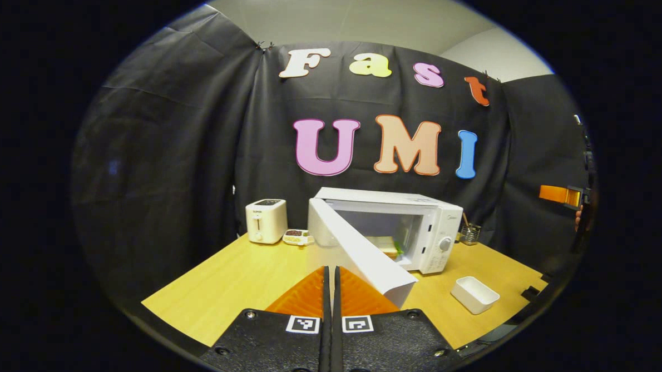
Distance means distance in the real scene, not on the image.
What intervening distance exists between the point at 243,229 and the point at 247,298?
0.58 m

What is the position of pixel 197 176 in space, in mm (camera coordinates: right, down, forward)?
(-499, -44, 527)

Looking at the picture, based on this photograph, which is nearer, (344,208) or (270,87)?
(344,208)

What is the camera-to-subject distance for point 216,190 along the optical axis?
64.3 cm

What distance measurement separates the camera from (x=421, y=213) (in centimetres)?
41.9

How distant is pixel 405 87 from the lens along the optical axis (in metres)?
0.73

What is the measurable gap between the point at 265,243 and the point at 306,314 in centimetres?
58.5

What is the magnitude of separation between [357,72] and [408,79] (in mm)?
270

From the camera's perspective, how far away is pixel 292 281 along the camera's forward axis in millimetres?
378

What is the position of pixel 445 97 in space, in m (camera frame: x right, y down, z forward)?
(0.624, -0.557, 0.704)

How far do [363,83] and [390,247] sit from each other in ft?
2.74

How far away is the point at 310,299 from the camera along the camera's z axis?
9.0 centimetres

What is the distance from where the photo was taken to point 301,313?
0.07 metres

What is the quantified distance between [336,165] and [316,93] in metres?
0.43

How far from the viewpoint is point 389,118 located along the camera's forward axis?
0.74m

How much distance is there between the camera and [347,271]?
0.420ft

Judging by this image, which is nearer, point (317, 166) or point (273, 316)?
point (273, 316)

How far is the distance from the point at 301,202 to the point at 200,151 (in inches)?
20.43

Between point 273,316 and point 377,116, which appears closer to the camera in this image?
point 273,316

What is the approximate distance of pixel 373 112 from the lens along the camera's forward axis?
2.450ft

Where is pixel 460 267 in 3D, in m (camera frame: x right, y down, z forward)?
(0.445, 0.314, 0.428)

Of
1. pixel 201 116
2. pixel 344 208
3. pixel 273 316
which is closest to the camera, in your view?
pixel 273 316

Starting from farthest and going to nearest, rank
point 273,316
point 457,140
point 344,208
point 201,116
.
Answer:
1. point 457,140
2. point 201,116
3. point 344,208
4. point 273,316
